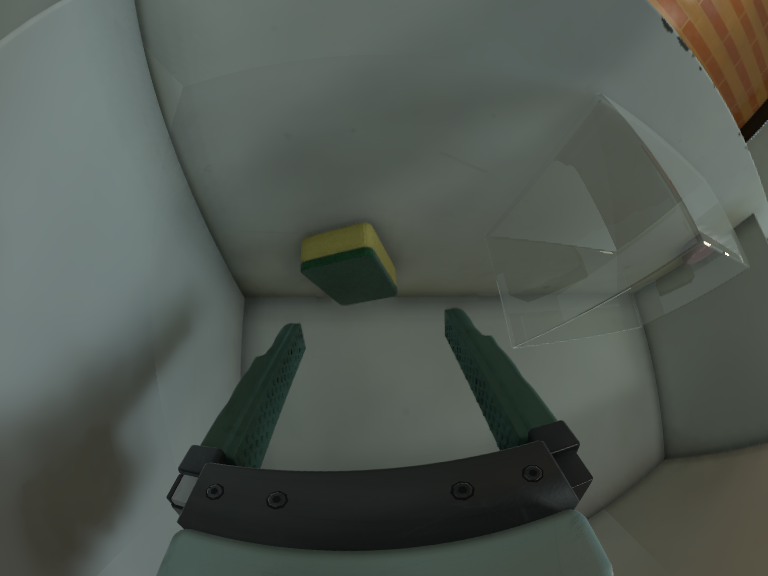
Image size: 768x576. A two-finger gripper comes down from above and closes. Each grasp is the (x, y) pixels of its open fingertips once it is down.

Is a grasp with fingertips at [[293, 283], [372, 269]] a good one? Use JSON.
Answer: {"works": false, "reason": "finger_hits_object"}

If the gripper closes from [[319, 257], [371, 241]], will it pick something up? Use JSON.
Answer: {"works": false, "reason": "too_narrow"}

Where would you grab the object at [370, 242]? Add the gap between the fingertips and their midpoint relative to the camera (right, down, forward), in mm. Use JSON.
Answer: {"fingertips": [[298, 259], [394, 239]], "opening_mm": 90, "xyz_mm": [-35, -34, 259]}

